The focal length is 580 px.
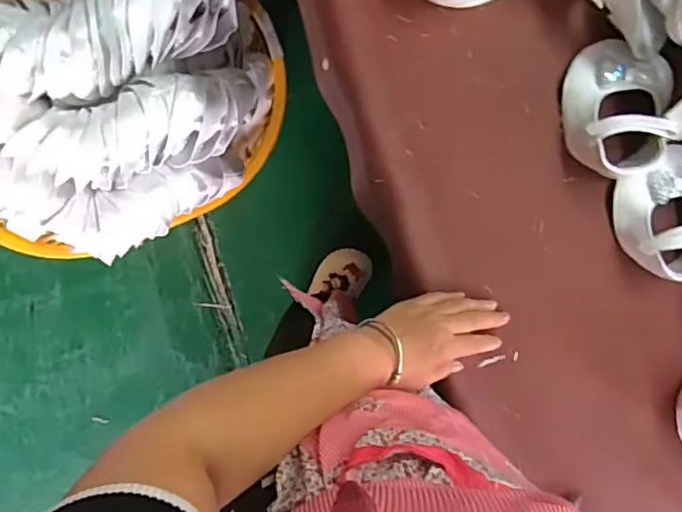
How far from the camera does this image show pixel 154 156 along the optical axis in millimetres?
867

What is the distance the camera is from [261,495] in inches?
16.16

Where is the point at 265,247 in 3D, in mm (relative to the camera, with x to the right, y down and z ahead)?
(-172, -20, 1341)

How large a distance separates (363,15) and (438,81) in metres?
0.10

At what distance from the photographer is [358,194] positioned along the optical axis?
64.9 cm

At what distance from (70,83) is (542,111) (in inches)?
25.16

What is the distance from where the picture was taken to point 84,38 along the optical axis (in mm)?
795

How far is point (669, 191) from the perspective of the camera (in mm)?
599

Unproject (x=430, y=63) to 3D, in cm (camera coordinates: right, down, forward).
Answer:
(9.2, -19.6, 59.3)

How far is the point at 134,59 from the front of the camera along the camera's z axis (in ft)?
2.69

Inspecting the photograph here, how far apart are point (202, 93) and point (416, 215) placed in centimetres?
40.3

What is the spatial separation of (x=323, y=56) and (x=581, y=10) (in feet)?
0.88

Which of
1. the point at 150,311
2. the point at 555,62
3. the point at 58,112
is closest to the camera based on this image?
the point at 555,62

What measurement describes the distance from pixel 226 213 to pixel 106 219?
1.360 feet

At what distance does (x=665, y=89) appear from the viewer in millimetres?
588

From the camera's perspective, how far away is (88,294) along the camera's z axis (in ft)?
4.31

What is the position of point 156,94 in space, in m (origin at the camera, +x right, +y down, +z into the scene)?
(-0.260, -0.227, 0.833)

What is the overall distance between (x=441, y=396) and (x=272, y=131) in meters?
0.59

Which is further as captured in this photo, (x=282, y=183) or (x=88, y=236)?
(x=282, y=183)

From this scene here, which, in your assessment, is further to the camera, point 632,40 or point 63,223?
point 63,223

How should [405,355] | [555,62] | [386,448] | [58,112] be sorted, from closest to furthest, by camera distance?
[386,448] → [405,355] → [555,62] → [58,112]

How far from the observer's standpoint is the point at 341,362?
49.4cm

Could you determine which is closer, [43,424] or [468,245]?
[468,245]
